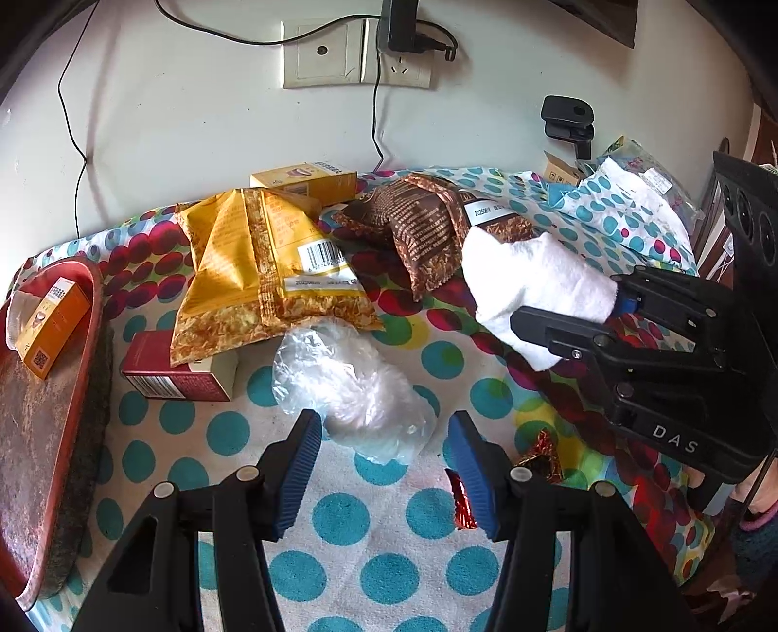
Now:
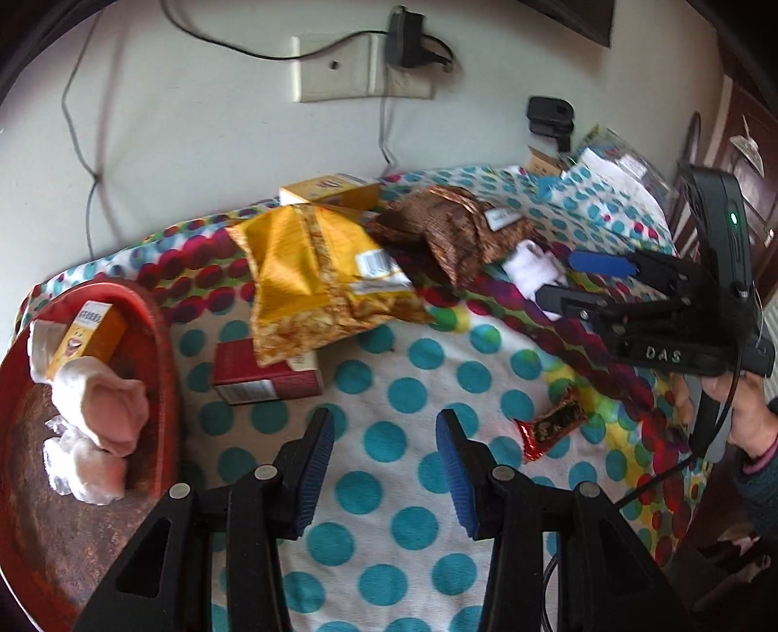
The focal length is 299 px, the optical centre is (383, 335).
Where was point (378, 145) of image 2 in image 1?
[371, 138]
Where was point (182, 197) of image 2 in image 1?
[164, 182]
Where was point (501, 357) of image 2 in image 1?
[458, 384]
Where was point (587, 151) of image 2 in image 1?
[608, 160]
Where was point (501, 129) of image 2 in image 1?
[513, 129]
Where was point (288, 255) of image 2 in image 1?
[227, 244]
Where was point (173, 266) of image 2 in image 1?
[139, 250]
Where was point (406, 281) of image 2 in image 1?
[353, 278]
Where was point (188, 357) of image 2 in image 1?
[126, 343]
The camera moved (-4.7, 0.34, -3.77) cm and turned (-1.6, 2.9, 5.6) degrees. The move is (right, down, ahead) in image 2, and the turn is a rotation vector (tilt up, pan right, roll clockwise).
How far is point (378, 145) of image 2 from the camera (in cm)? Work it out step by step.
In image 1: (371, 138)
Lens distortion: too large to triangulate
Estimated depth ≈ 33.2 cm
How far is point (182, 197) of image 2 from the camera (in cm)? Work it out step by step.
In image 1: (164, 182)
Lens distortion: too large to triangulate
Estimated depth ≈ 25.9 cm
